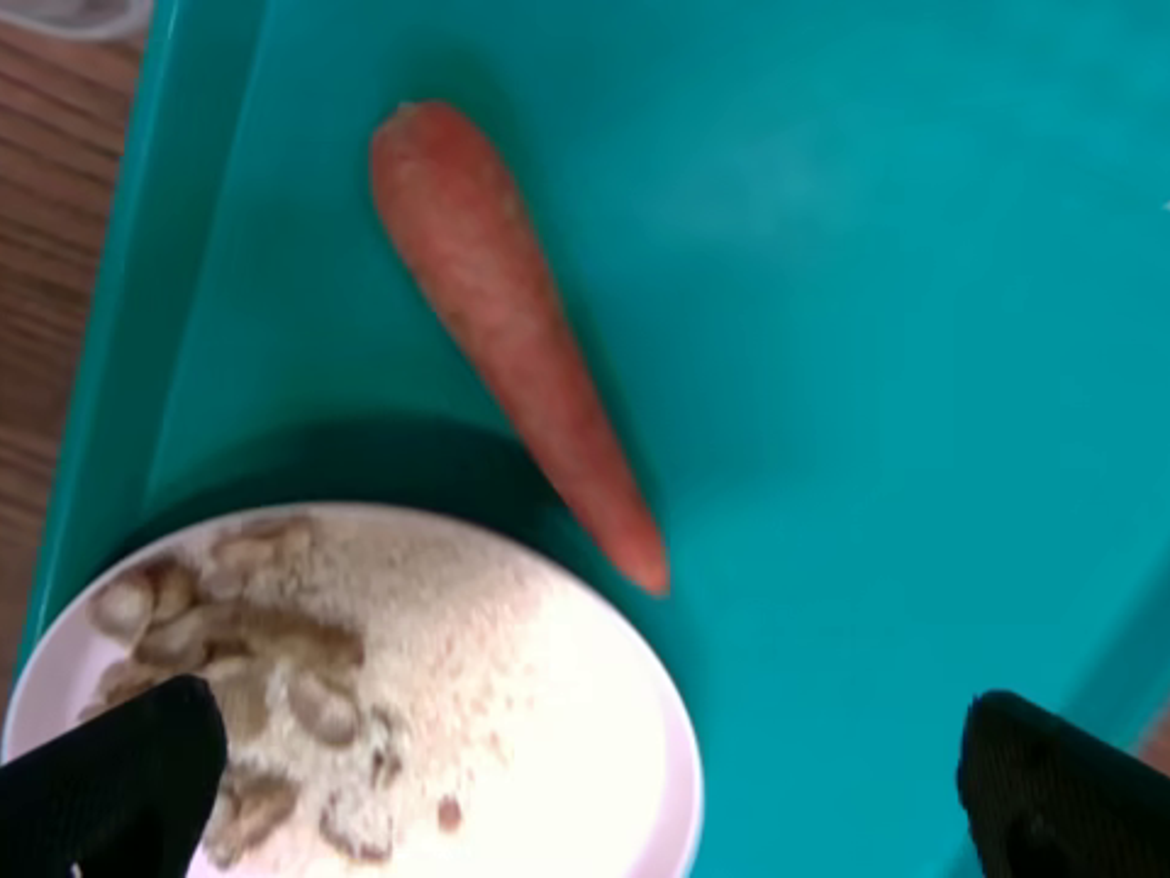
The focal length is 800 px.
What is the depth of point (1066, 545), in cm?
22.4
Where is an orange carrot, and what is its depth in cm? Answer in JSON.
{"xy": [449, 198], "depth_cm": 15.8}
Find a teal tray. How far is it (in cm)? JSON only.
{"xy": [985, 376], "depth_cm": 20.5}
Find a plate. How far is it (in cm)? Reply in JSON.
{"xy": [539, 696], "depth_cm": 22.1}
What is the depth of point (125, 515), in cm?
20.3
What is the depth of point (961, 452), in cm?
21.2
